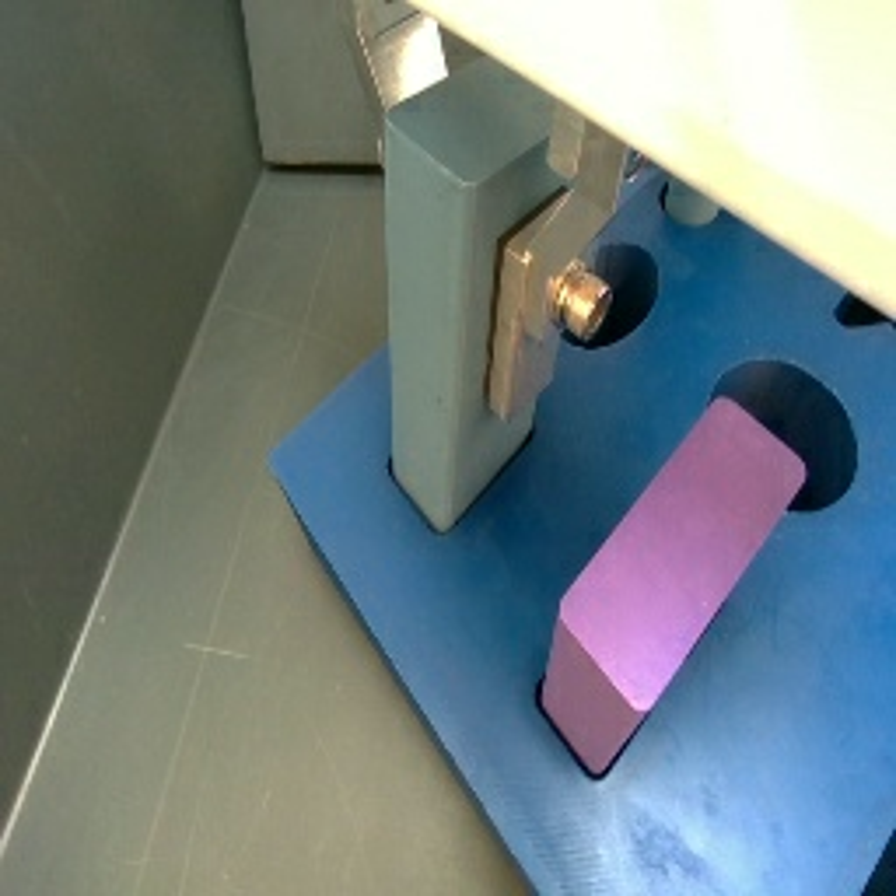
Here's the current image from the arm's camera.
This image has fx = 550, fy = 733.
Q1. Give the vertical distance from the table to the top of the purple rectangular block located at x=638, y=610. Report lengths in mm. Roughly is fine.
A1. 95

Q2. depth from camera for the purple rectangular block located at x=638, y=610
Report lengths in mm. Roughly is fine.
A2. 108

